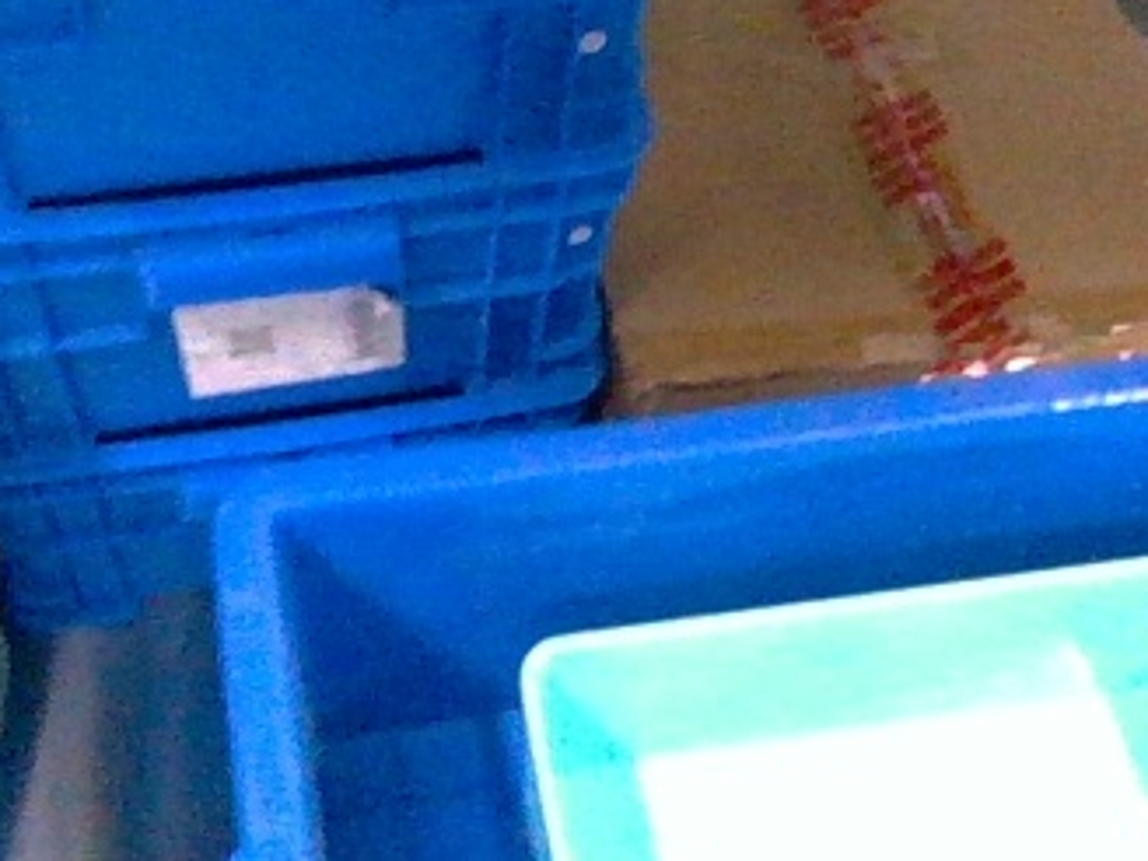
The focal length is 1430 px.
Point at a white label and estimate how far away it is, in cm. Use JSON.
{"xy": [285, 348], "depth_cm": 60.8}
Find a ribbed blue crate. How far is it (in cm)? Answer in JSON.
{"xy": [194, 64], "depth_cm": 49.8}
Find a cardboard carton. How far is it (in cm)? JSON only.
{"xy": [1072, 138], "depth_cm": 80.2}
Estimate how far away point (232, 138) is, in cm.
52.7
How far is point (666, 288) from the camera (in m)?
0.704
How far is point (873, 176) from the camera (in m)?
0.769
